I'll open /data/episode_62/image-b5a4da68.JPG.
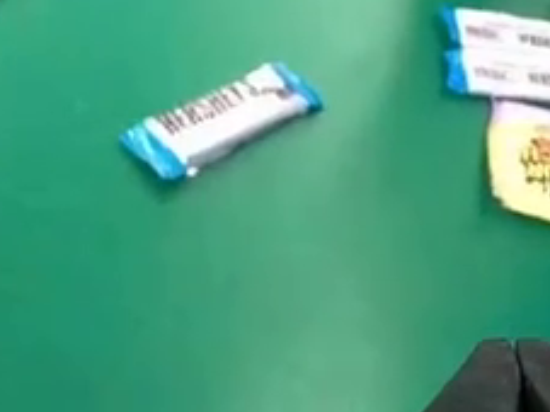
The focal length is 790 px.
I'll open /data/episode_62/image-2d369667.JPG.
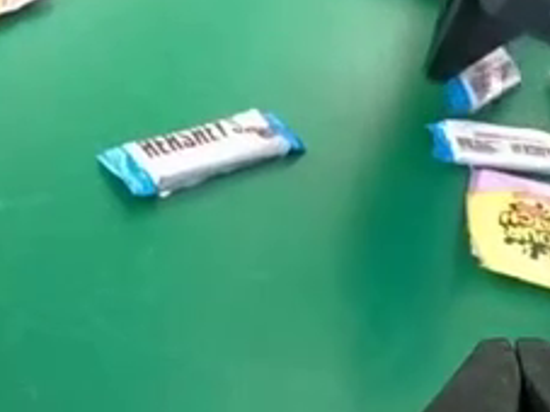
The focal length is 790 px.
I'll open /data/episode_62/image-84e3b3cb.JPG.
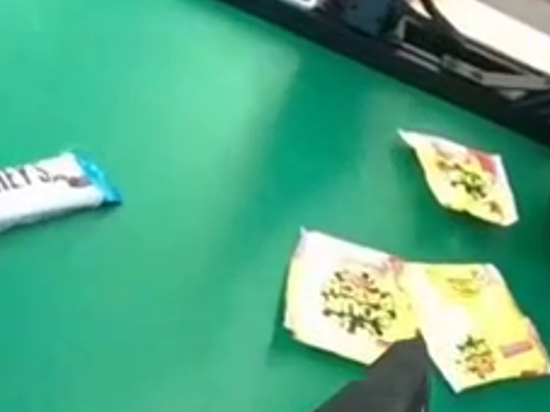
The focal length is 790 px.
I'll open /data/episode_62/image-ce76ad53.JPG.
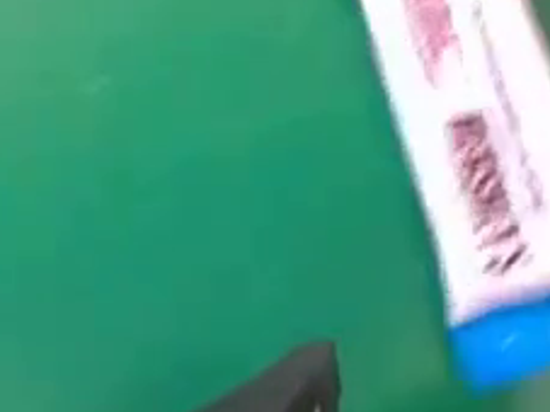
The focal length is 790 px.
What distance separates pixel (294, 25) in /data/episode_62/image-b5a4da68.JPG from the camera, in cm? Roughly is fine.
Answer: Its depth is about 43 cm.
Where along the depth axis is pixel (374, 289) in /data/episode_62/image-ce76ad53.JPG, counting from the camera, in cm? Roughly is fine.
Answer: It's 15 cm away.
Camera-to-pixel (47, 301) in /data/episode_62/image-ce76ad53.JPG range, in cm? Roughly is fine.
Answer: 15 cm, roughly.
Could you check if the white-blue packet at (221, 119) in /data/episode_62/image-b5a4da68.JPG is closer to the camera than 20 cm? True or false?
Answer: False.
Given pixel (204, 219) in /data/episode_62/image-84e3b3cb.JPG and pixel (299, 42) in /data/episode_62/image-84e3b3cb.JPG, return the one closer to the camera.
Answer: Should be pixel (204, 219) in /data/episode_62/image-84e3b3cb.JPG.
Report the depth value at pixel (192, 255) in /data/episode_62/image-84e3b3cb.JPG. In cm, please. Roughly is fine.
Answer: The camera is 39 cm from pixel (192, 255) in /data/episode_62/image-84e3b3cb.JPG.
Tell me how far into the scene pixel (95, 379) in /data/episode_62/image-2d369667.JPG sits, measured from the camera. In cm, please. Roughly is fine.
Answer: Roughly 30 cm from the viewpoint.
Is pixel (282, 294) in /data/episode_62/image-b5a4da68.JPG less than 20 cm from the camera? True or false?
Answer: False.
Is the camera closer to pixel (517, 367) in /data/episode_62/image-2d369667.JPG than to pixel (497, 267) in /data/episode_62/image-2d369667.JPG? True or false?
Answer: True.
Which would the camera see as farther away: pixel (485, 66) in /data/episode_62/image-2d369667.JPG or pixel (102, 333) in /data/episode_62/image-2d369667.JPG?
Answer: Pixel (485, 66) in /data/episode_62/image-2d369667.JPG is further.
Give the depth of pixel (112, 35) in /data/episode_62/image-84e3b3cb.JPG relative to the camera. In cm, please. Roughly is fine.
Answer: It's 49 cm away.
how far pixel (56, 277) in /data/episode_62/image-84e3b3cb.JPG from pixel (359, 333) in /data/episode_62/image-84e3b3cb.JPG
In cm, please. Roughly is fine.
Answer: Close to 14 cm.
